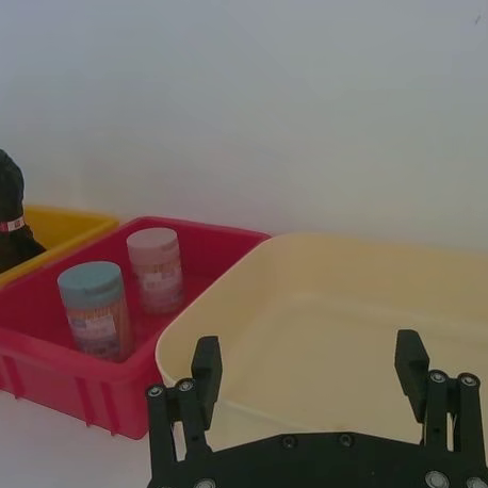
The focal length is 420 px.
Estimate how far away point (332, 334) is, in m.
0.414
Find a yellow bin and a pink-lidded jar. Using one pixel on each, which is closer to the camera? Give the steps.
Yellow bin: at (61, 229), depth ~ 53.1 cm
Pink-lidded jar: at (153, 247), depth ~ 40.5 cm
Depths: 40.5 < 53.1
Answer: pink-lidded jar
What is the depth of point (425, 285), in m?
0.425
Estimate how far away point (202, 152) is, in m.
0.475
